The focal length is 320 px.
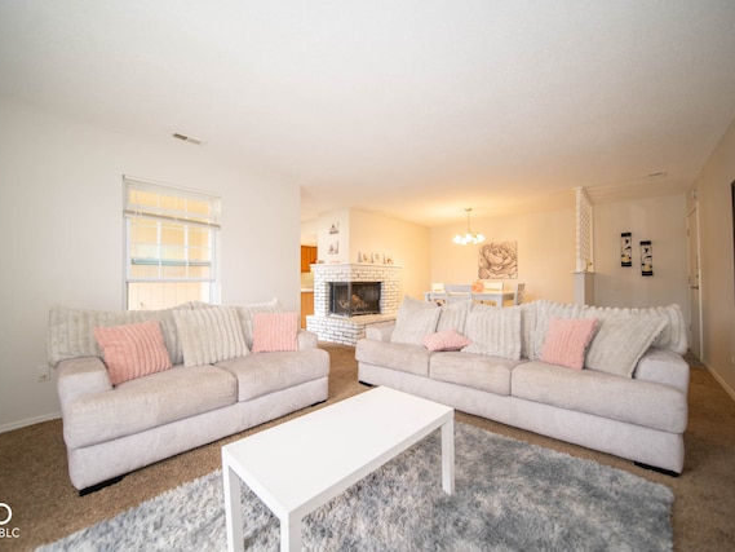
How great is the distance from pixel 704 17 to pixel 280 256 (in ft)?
13.1

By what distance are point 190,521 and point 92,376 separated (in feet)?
3.24

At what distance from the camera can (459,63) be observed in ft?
6.91

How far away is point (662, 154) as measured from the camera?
3646mm

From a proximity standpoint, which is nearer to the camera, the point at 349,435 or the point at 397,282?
the point at 349,435

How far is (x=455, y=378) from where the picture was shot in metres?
2.56

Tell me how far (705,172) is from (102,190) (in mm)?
6460

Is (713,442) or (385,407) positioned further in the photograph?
(713,442)

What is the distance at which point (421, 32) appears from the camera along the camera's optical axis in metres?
1.83

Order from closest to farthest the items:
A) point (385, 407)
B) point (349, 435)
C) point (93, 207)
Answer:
point (349, 435) < point (385, 407) < point (93, 207)

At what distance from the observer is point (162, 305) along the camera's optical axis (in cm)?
334

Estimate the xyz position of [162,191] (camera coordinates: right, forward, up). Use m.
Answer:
(-2.17, 3.25, 0.88)

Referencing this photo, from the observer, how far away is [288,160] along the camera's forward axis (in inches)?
145

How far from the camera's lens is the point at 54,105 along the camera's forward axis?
2436 mm

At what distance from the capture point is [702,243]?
13.7 feet

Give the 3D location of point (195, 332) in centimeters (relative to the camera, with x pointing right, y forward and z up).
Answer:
(-138, 248, -45)

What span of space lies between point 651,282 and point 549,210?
202 cm

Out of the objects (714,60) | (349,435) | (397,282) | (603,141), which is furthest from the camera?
(397,282)

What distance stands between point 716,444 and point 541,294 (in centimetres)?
465

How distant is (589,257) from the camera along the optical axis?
5.92 m

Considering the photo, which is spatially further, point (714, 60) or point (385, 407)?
point (714, 60)

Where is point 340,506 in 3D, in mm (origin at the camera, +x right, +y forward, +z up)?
(-130, 1484, -1071)

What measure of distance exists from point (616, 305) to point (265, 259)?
19.6 ft
